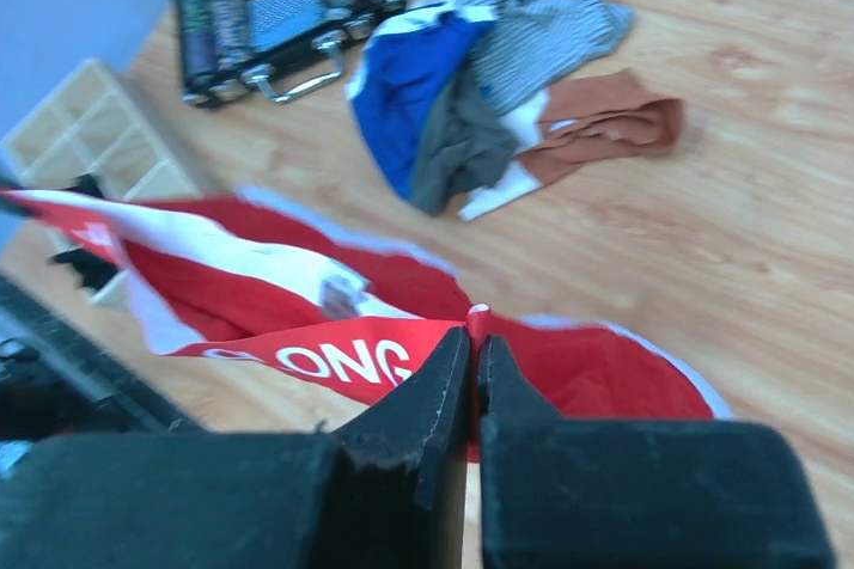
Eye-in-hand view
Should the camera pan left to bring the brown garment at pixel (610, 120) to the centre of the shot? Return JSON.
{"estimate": "no"}
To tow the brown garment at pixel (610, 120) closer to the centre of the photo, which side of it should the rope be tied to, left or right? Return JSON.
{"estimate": "left"}
